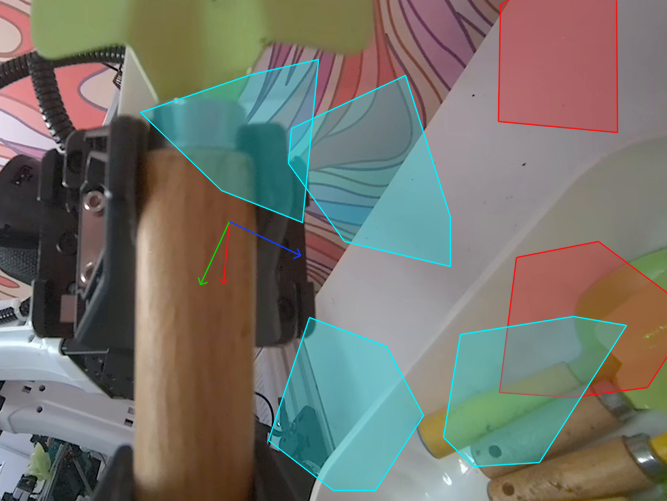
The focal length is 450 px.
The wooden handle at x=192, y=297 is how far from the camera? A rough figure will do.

Roughly 7 cm.

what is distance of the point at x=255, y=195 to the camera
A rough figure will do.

Roughly 8 cm.

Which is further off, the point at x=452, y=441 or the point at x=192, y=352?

The point at x=452, y=441.

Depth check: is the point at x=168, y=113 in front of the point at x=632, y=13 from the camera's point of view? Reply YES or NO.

YES.

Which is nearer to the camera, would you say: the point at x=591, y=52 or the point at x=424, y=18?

The point at x=591, y=52.

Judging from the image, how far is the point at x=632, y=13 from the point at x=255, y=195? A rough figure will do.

Roughly 46 cm.

